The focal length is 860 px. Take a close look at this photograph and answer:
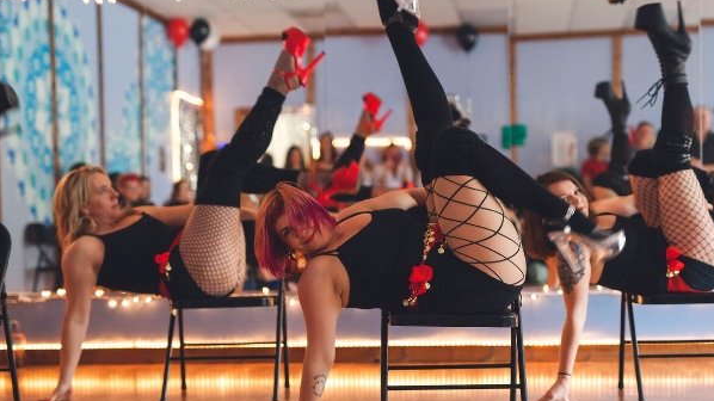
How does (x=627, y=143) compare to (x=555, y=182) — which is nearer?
(x=555, y=182)

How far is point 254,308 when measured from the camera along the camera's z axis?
4593mm

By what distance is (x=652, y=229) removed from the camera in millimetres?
3383

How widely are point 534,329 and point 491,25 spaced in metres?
1.80

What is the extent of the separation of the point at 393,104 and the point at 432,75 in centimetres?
248

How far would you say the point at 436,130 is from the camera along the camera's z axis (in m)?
2.69

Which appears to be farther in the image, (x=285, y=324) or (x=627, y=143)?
(x=627, y=143)

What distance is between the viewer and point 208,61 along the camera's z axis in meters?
6.15

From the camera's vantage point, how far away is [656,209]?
3.39 metres

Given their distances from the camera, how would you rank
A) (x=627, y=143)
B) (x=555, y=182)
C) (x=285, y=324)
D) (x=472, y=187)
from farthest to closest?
1. (x=627, y=143)
2. (x=285, y=324)
3. (x=555, y=182)
4. (x=472, y=187)

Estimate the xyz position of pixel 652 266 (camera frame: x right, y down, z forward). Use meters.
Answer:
(1.15, 0.26, 3.30)

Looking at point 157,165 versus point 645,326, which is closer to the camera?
point 645,326

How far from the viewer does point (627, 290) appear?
343 cm

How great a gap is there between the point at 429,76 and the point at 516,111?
99.7 inches

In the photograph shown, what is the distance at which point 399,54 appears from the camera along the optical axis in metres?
2.78

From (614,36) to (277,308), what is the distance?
2.57m

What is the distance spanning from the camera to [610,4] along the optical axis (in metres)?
4.86

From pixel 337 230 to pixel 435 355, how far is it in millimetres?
1872

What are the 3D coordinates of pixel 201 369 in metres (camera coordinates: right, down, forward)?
(-0.82, 0.89, 4.53)

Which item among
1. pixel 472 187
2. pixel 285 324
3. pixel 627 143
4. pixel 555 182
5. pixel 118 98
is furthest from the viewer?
pixel 118 98

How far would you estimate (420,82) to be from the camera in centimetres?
270

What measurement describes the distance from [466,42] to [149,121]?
257 centimetres

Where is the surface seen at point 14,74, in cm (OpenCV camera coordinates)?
(-205, -75, 519)
